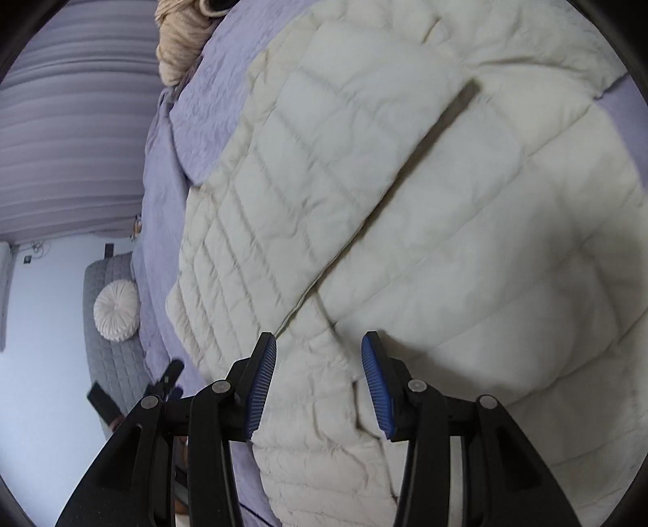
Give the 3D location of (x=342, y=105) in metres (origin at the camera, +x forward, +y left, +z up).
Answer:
(0.134, -0.016, 0.110)

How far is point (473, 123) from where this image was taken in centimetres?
8.6

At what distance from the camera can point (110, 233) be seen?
5.820 feet

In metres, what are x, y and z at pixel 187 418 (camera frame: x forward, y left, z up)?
(0.068, 0.044, -0.048)

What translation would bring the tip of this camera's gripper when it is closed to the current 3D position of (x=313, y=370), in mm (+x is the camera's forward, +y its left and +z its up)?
(45, 4, -30)

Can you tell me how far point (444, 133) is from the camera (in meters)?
0.10

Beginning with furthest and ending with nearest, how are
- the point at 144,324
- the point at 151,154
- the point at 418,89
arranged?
1. the point at 144,324
2. the point at 151,154
3. the point at 418,89

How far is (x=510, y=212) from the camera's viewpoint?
80 mm

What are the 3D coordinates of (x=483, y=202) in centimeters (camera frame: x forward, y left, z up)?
(8.9, -7.2, 3.3)

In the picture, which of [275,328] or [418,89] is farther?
[275,328]

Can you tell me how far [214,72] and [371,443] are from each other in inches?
26.28

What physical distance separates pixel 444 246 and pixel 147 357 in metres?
1.43

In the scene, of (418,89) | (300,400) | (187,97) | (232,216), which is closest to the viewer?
(418,89)

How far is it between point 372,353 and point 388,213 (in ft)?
0.24

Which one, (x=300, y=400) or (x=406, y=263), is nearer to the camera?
(x=406, y=263)

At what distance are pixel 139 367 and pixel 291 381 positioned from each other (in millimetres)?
1425

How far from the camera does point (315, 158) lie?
0.506ft

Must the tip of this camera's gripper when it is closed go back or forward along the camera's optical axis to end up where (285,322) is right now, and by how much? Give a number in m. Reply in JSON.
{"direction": "forward", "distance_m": 0.059}

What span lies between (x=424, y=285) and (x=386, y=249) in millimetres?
29

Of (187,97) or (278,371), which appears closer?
(278,371)

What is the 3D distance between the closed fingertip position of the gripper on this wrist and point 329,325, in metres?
0.04

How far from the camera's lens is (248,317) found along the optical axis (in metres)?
0.22

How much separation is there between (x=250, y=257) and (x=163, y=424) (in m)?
0.17

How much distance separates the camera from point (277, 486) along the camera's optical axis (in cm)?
21.6

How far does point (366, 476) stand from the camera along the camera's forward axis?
0.13m

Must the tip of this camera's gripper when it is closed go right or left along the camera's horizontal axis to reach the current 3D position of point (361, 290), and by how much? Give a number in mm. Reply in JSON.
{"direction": "right", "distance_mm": 24}

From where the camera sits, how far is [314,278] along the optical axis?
0.16 meters
